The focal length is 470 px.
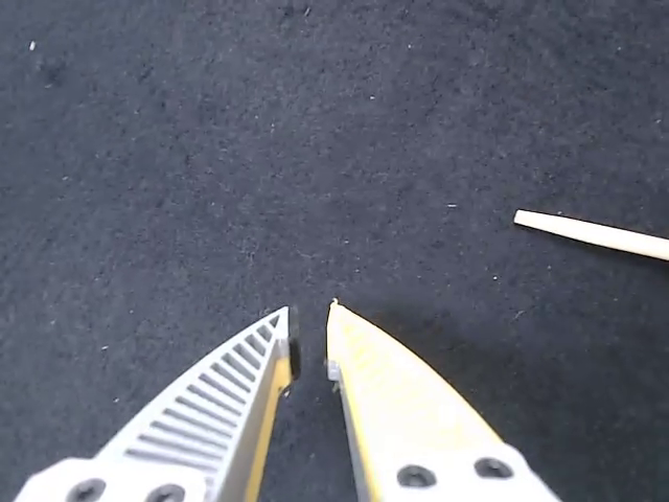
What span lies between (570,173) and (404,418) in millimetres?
98

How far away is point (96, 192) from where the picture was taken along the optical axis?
152 millimetres

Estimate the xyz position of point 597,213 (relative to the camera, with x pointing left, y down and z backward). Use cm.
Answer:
(-8.1, -0.9, -14.2)

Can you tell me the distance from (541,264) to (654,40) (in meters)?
0.080

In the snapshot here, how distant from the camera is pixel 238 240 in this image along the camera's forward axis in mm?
148

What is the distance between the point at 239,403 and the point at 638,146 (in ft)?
0.448

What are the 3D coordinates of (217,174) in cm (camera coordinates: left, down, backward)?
(3.3, -2.2, -15.1)

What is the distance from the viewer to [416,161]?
5.80 inches

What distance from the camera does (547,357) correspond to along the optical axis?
0.450 ft

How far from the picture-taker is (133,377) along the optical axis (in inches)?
5.69

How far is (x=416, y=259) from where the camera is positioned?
143mm

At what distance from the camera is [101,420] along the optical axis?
143 millimetres

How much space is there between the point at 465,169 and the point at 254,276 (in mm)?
73

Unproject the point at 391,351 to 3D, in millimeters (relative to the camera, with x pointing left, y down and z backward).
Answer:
(-15, 24, -107)

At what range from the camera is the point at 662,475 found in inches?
5.17

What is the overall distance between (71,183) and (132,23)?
5.7cm

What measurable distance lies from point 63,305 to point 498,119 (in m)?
0.147

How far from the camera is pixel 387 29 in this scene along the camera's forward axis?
0.153 m
